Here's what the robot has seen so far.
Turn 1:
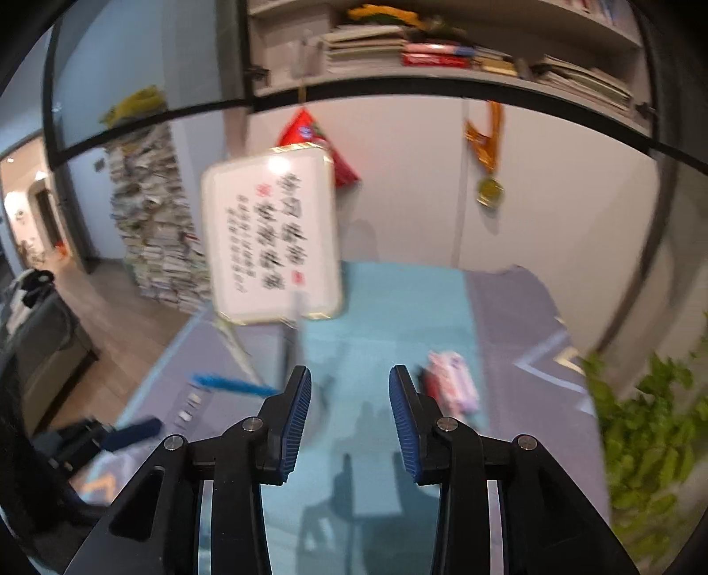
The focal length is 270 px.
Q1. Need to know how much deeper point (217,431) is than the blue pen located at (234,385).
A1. It's 5.5 centimetres deeper.

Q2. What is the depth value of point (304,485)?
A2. The camera is 20.3 centimetres from point (304,485).

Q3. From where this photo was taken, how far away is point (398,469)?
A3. It's 21.1 centimetres away.

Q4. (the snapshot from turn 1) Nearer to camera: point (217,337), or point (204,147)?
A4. Point (217,337) is the nearer one.

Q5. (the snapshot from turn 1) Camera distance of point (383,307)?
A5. Around 38.9 centimetres.

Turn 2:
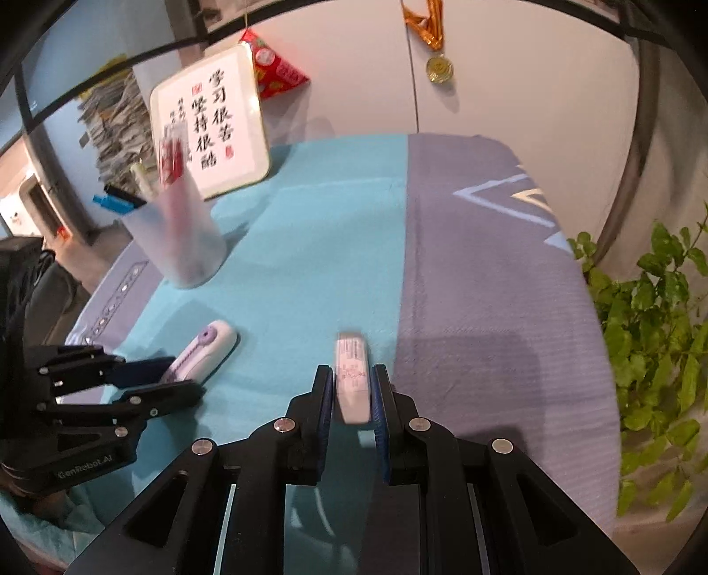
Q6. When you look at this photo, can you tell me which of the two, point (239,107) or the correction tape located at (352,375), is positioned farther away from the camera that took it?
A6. Point (239,107) lies farther out.

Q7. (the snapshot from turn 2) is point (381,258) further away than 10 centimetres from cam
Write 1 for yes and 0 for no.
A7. 1

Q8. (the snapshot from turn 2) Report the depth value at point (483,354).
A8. Point (483,354) sits about 14.2 centimetres away.

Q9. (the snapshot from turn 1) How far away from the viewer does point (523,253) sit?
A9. The depth is 54.2 centimetres.

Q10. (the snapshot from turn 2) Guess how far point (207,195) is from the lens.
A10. Around 34.0 centimetres.

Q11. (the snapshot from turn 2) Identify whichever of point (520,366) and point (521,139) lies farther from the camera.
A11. Point (521,139) is the more distant one.

